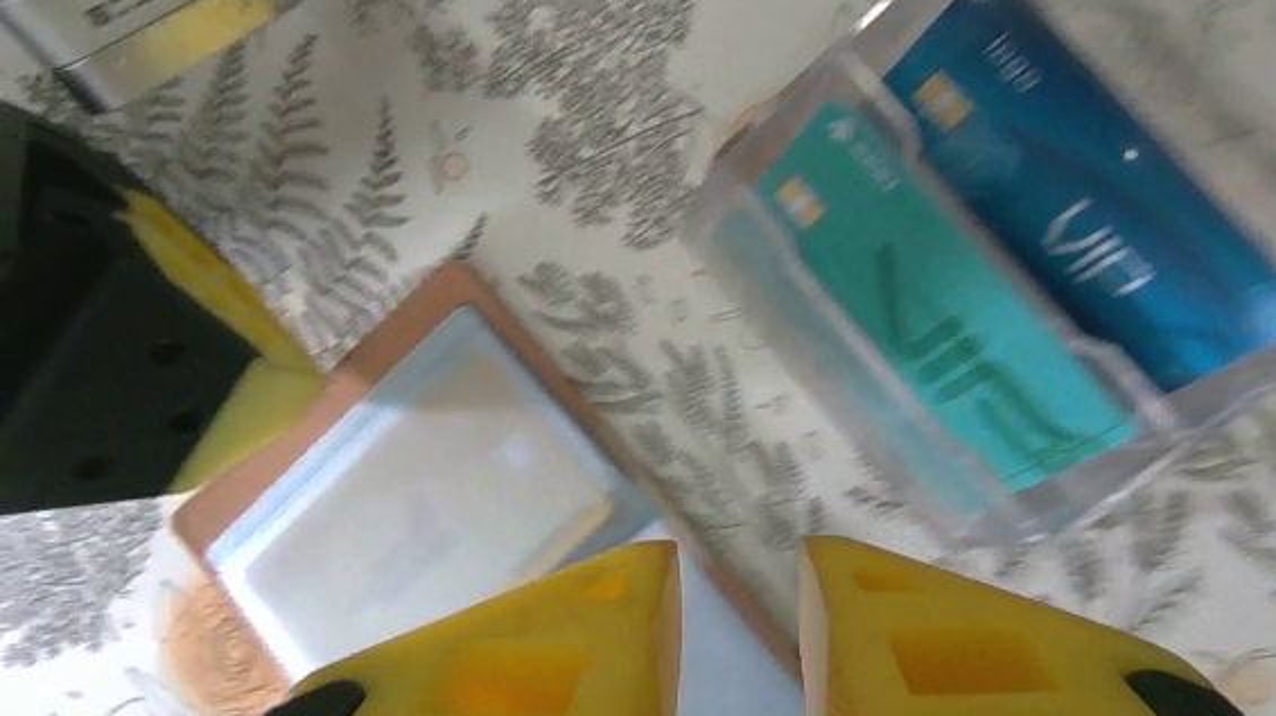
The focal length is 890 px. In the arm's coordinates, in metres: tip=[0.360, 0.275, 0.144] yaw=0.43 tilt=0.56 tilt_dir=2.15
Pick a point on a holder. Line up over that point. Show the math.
Holder: pixel (945, 297)
Where the gripper would land: (781, 447)
Error right in the image ~ 0.036 m
Error up in the image ~ 0.035 m
Image right, in the arm's axes = (cos(yaw), sin(yaw)) = (cos(0.43), sin(0.43)) = (0.909, 0.417)
Image up, in the arm's axes = (-sin(yaw), cos(yaw)) = (-0.417, 0.909)
Move = error right * image right + error up * image up = 0.036 * (0.909, 0.417) + 0.035 * (-0.417, 0.909) = (0.018, 0.047) m
New position = tip + move = (0.360, 0.275) + (0.018, 0.047) = (0.378, 0.322) m
Length of the move = sqrt(0.018**2 + 0.047**2) = 0.050 m
Lined up before moving (within 0.02 m)? 0.050 >= 0.02, so no
